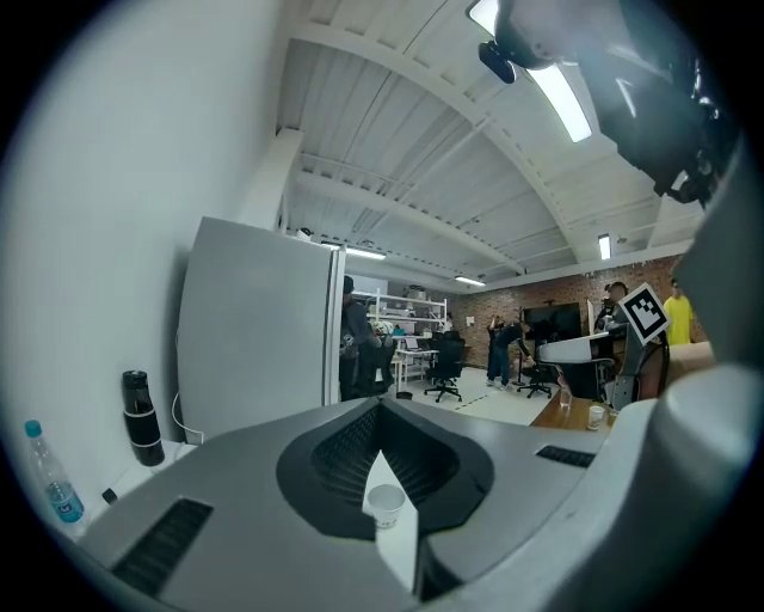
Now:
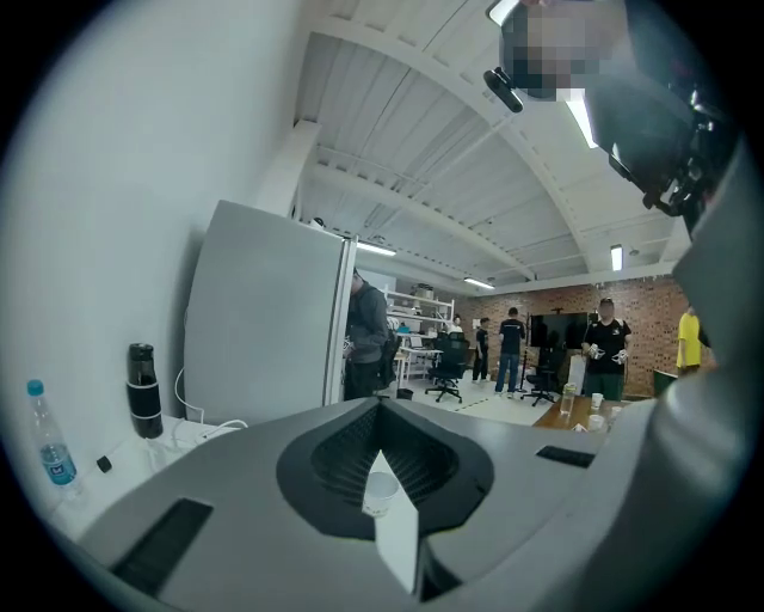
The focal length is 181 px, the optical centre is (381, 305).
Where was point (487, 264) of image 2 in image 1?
[477, 262]
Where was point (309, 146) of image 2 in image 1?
[293, 154]
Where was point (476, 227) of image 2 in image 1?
[464, 226]
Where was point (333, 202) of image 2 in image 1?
[320, 209]
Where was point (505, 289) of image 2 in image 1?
[496, 285]
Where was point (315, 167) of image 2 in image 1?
[300, 175]
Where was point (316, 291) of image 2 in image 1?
[308, 303]
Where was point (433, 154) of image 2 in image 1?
[418, 156]
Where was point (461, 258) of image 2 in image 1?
[450, 257]
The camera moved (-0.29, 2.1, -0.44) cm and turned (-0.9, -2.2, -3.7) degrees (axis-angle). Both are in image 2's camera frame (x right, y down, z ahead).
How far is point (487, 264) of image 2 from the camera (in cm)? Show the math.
Same point in image 1: (477, 262)
Lens distortion: too large to triangulate
Depth: about 400.3 cm
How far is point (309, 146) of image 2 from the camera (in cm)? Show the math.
Same point in image 1: (293, 154)
Lens distortion: too large to triangulate
Depth: about 121.1 cm
